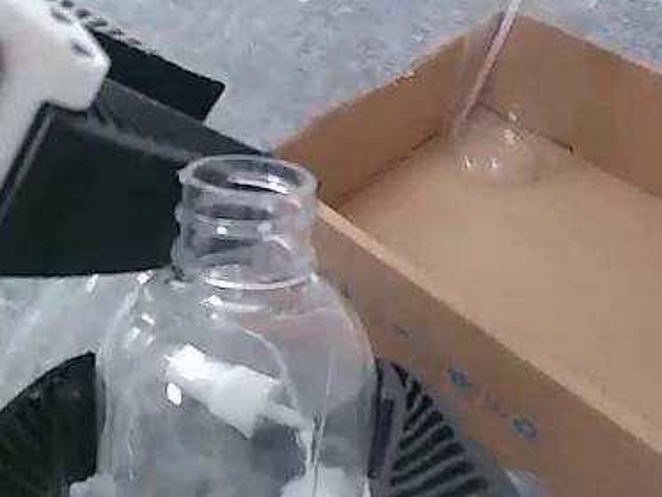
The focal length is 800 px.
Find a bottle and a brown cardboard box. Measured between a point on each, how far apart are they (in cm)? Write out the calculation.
Bottle: at (238, 371), depth ≈ 11.2 cm
Brown cardboard box: at (602, 311), depth ≈ 29.3 cm
Offset across the image ≈ 12.9 cm
Depth offset = 29.3 - 11.2 = 18.1 cm
Total distance = sqrt(offset across the image^2 + depth offset^2) = sqrt(12.9^2 + 18.1^2) = 22.2 cm
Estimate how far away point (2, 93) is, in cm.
10.7
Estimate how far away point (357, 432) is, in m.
0.12
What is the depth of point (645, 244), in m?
0.32
